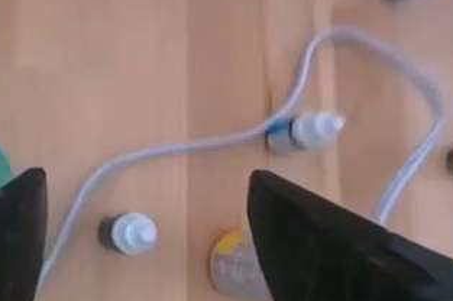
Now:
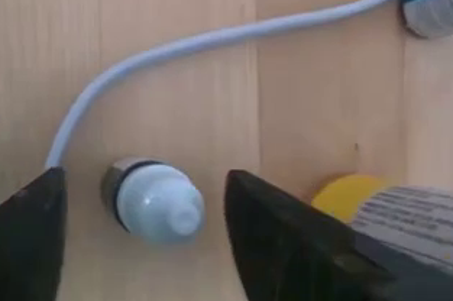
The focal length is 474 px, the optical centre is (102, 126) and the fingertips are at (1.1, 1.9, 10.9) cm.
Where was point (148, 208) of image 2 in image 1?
[128, 233]
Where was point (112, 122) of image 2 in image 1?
[106, 193]
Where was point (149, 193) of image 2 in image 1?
[130, 225]
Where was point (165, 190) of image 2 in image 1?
[139, 224]
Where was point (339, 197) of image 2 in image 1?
[226, 244]
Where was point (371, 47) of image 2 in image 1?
[250, 158]
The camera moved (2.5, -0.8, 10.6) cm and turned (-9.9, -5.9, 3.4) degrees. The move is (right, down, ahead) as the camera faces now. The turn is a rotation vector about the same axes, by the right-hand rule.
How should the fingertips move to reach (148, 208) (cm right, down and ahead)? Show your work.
Same point in image 1: (128, 233)
Lens distortion: small
Without the rotation = (128, 233) rotated by (9.9, 5.9, -3.4) degrees = (180, 147)
Shift in y = 147 − 208 = -61 px
Pixels from centre = 147 − 126 = 21 px
Depth = (focal length × move down − pixels from centre × move ahead) ÷ shift = (474 × (-0.8) − 21 × 10.6) ÷ (-61) = (-379.2 − 222.6) ÷ (-61) = -601.8 ÷ (-61) = 9.9 cm
Right of the camera = (x − centre x) × depth ÷ focal length = (148 − 102) × 9.9 ÷ 474 = 1.0 cm
Down from the camera = (y − centre y) × depth ÷ focal length = (208 − 126) × 9.9 ÷ 474 = 1.7 cm
From the fingertips = (right, down, depth) − fingertips = (1.0, 1.7, 9.9) − (1.1, 1.9, 10.9) = (-0.1, -0.2, -1.0) cm
Would closing now pinch that exact spot? yes
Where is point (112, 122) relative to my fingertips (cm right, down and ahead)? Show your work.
Same point in image 1: (106, 193)
Lens distortion: small
Without the rotation = (106, 193) rotated by (9.9, 5.9, -3.4) degrees = (156, 109)
Shift in x = 156 − 112 = 44 px
Pixels from centre = 156 − 102 = 54 px
Depth = (focal length × move right − pixels from centre × move ahead) ÷ shift = (474 × 2.5 − 54 × 10.6) ÷ 44 = (1185 − 572.4) ÷ 44 = 612.6 ÷ 44 = 13.9 cm
Right of the camera = (x − centre x) × depth ÷ focal length = (112 − 102) × 13.9 ÷ 474 = 0.3 cm
Down from the camera = (y − centre y) × depth ÷ focal length = (122 − 126) × 13.9 ÷ 474 = -0.1 cm
From the fingertips = (right, down, depth) − fingertips = (0.3, -0.1, 13.9) − (1.1, 1.9, 10.9) = (-0.8, -2.0, 3.0) cm
Would closing now pinch that exact spot? no
